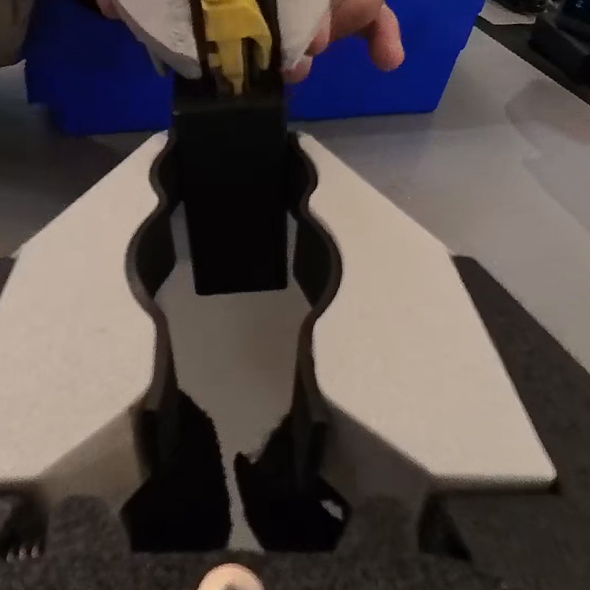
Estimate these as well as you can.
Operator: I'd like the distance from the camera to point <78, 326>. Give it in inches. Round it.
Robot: about 3 inches
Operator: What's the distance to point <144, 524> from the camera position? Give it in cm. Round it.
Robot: about 20 centimeters
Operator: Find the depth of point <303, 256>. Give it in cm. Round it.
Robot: about 11 centimeters
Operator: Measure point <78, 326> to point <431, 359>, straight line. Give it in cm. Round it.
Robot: about 5 centimeters
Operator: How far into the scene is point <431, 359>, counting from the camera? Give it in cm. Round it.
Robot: about 8 centimeters
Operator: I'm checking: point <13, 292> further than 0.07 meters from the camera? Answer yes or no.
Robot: yes
